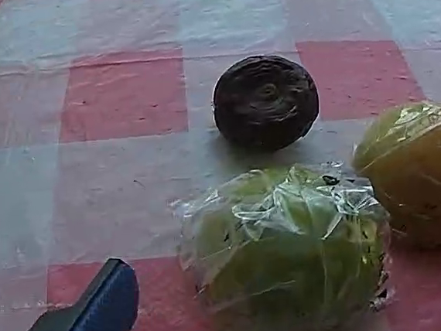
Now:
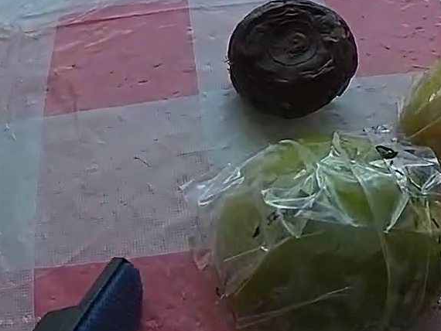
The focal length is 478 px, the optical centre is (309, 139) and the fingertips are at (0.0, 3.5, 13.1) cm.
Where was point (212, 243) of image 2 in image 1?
[194, 249]
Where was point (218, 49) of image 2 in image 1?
[206, 95]
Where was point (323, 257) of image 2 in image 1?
[275, 258]
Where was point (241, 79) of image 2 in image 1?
[223, 120]
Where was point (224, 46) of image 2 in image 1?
[211, 92]
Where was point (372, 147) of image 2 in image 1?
[320, 176]
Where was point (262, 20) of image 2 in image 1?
[241, 73]
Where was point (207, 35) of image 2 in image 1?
[197, 82]
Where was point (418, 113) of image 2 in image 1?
[366, 152]
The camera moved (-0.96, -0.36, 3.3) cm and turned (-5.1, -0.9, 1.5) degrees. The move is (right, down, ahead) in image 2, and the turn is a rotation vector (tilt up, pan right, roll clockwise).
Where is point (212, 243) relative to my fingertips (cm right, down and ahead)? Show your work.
Match in image 1: (194, 249)
Lens distortion: small
Without the rotation = (194, 249) rotated by (5.1, 0.9, -1.5) degrees = (206, 207)
Disparity in y = 207 - 243 = -36 px
Pixels from centre = 207 - 139 = 68 px
Depth = (focal length · move down - pixels from centre · move ahead) / disparity = (478 · (-0.36) - 68 · 3.3) / (-36) = (-172.08 - 224.4) / (-36) = -396.48 / (-36) = 11.0 cm
Right of the camera = (x - centre x) · depth / focal length = (212 - 309) · 11.0 / 478 = -2.2 cm
Down from the camera = (y - centre y) · depth / focal length = (243 - 139) · 11.0 / 478 = 2.4 cm
From the fingertips = (right, down, depth) - fingertips = (-2.2, 2.4, 11.0) - (0.0, 3.5, 13.1) = (-2.2, -1.1, -2.1) cm
Between the fingers? maybe
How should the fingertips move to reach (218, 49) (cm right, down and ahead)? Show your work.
Match in image 1: (206, 95)
Lens distortion: small
Without the rotation = (206, 95) rotated by (5.1, 0.9, -1.5) degrees = (211, 54)
Disparity in x = 211 - 218 = -7 px, too small to triangulate
Depth by eye ≈ 17.3 cm
Right of the camera = (x - centre x) · depth / focal length = (218 - 309) · 17.3 / 478 = -3.3 cm
Down from the camera = (y - centre y) · depth / focal length = (49 - 139) · 17.3 / 478 = -3.3 cm
From the fingertips = (right, down, depth) - fingertips = (-3.3, -3.3, 17.3) - (0.0, 3.5, 13.1) = (-3.3, -6.8, 4.2) cm
Between the fingers? no
